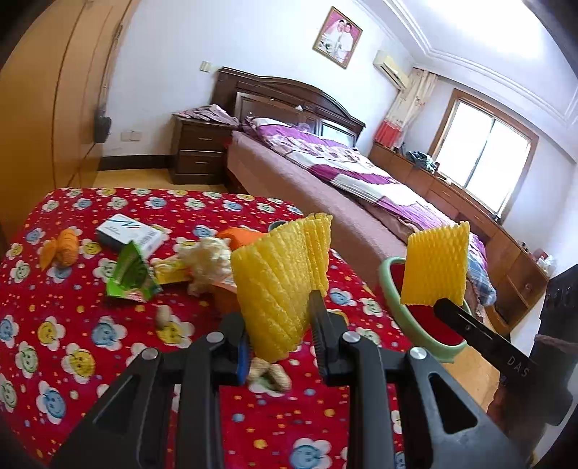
In this photo, of pixel [287, 308] and pixel [412, 165], the more distant one is pixel [412, 165].
From the camera's viewpoint, the closer of pixel [309, 301] and pixel [399, 248] is pixel [309, 301].
The distance from pixel [418, 118] to pixel [412, 165] is 0.94 metres.
In the real scene, pixel [309, 301] and pixel [399, 248] are separated by 0.83 metres, point to point.
The distance from the camera to pixel [418, 118] comes out to 2.74 metres.
The estimated depth of pixel [152, 148] from the camera is 1.52 metres.
The estimated distance from pixel [152, 148] to pixel [287, 308] is 2.00 metres.
